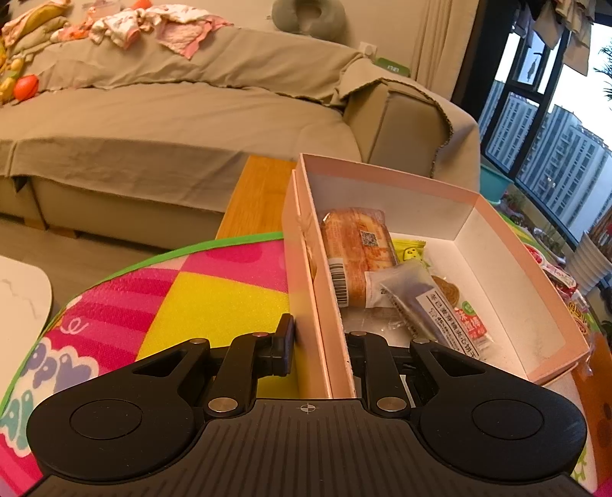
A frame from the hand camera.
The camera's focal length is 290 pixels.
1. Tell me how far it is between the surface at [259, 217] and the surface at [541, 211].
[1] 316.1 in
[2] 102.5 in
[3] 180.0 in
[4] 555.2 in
2
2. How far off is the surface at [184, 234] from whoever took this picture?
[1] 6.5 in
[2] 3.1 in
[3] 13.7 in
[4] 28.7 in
4
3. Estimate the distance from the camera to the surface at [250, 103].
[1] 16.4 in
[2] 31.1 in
2
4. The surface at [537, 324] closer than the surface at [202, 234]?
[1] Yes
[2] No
1
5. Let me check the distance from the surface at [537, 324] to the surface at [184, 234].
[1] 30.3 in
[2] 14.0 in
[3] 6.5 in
1
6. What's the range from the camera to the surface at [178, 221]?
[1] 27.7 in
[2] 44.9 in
1
